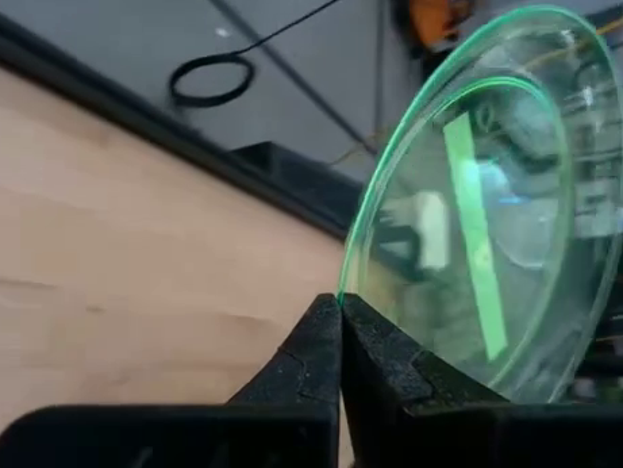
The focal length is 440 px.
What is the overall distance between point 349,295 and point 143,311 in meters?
0.233

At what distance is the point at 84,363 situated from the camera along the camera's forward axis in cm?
25.7

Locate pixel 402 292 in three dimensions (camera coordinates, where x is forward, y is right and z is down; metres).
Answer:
(0.155, 0.032, 0.021)

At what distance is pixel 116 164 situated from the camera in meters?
0.288

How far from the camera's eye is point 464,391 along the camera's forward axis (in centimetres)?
6.1

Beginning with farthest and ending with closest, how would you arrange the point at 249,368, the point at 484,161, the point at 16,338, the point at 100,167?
the point at 249,368
the point at 100,167
the point at 16,338
the point at 484,161

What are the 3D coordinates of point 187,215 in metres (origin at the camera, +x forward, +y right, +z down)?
(0.336, -0.096, -0.014)

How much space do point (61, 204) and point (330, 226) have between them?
30.7 centimetres

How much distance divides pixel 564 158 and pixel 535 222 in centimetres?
3.0

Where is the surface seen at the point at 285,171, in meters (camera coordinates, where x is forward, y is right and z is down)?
(0.426, -0.025, -0.061)

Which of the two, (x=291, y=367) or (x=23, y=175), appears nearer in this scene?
(x=291, y=367)

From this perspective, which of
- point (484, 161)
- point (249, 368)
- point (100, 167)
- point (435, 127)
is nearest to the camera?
point (435, 127)

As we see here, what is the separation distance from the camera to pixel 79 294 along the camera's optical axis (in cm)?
25.8

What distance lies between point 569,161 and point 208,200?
10.03 inches

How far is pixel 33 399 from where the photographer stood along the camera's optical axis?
231 mm

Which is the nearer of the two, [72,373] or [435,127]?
[435,127]

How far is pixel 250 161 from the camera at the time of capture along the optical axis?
1.271 ft

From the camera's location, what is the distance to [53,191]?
25.1 centimetres

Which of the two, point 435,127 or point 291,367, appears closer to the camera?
point 291,367

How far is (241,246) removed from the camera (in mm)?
385

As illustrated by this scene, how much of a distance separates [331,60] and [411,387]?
7.528ft

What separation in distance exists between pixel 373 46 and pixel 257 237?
255.7cm

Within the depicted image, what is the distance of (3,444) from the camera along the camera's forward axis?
0.034 meters
